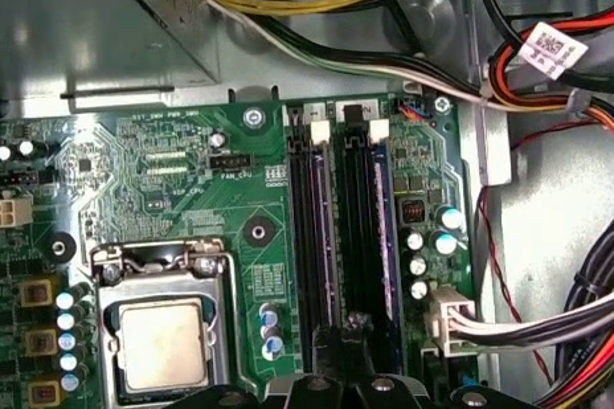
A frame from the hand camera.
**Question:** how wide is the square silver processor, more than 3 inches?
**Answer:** no

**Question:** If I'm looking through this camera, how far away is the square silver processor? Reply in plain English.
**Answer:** Around 7.5 inches.

